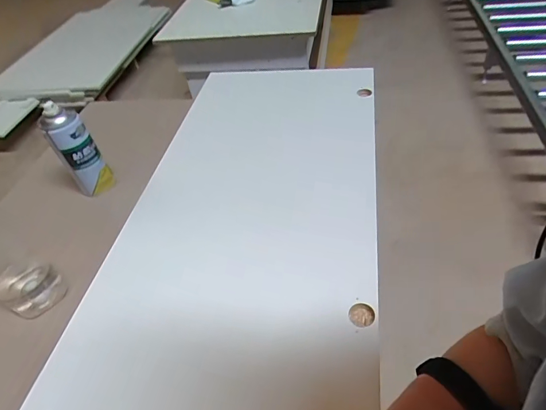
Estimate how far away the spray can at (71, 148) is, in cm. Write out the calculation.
Edge pixels: (47, 101), (101, 193)
Actual size ≈ 19.1 cm
Size in pixels = √((101 - 47)² + (193 - 101)²) = 107 px
Focal length ≈ 390 px
Distance = focal length × actual size / size in pixels = 390 × 19.1 / 107 = 69.6 cm
